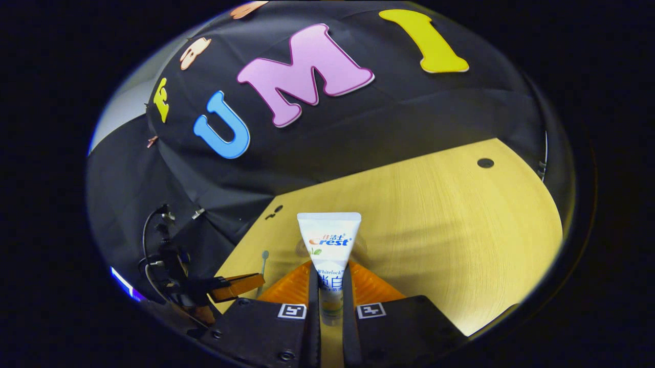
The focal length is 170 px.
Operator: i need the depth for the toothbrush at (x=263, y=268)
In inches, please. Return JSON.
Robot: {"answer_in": 16.9}
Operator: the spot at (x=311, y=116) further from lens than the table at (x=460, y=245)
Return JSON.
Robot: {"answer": true}
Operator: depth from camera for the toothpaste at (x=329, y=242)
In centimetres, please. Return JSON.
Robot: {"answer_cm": 10.9}
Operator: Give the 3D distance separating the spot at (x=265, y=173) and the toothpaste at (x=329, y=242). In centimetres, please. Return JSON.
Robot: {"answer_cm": 69.6}
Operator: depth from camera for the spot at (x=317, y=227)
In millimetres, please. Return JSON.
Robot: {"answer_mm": 110}
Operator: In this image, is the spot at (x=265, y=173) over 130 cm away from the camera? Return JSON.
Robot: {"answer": false}
